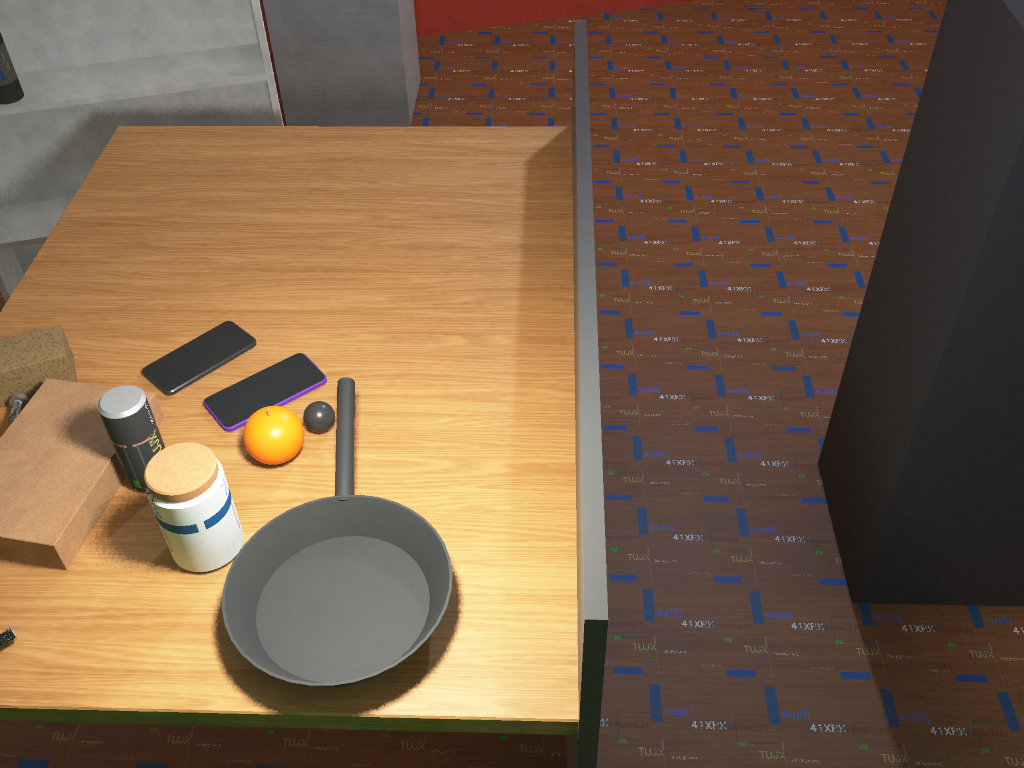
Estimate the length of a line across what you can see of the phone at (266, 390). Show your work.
Physical span ≈ 14.9 cm
Edge pixels: (213, 417), (315, 366)
Apparent span = √((315 − 213)² + (417 − 366)²) = 114 px
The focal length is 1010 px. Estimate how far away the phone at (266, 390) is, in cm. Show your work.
Distance = focal length × physical span / apparent span = 1010 × 14.9 / 114 = 132.0 cm
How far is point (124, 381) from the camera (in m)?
1.36
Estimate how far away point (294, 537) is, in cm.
113.6
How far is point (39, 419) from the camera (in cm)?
124.4
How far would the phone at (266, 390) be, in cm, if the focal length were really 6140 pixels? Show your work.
Distance = focal length × physical span / apparent span = 6140 × 14.9 / 114 = 802.5 cm
